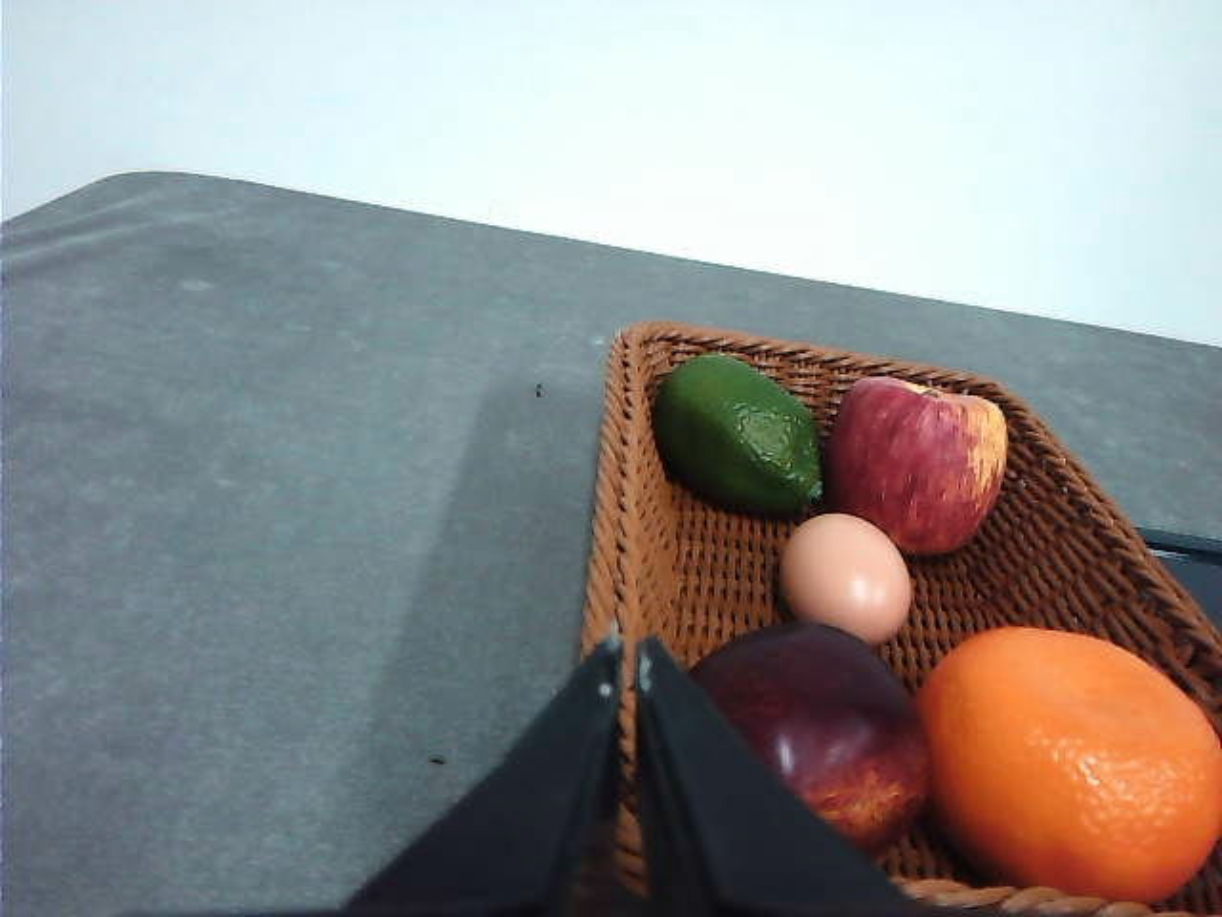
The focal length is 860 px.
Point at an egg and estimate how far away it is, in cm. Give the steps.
Position in the image: (844, 574)
Edges: (781, 552), (913, 597)
Size in pixels = √((913 − 781)² + (597 − 552)²) = 139 px
Physical size ≈ 4.8 cm
Distance from the camera = focal length × physical size ÷ size in pixels = 860 × 4.8 ÷ 139 = 29.7 cm
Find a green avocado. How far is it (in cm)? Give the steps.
Position in the image: (736, 434)
Edges: (659, 384), (818, 498)
Size in pixels = √((818 − 659)² + (498 − 384)²) = 196 px
Physical size ≈ 8.4 cm
Distance from the camera = focal length × physical size ÷ size in pixels = 860 × 8.4 ÷ 196 = 36.9 cm
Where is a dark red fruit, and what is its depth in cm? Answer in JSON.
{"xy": [821, 725], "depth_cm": 20.4}
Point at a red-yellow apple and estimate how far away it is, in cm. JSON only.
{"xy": [919, 463], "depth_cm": 33.7}
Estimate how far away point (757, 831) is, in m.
0.078
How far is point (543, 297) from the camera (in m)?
0.600
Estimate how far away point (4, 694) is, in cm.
25.3
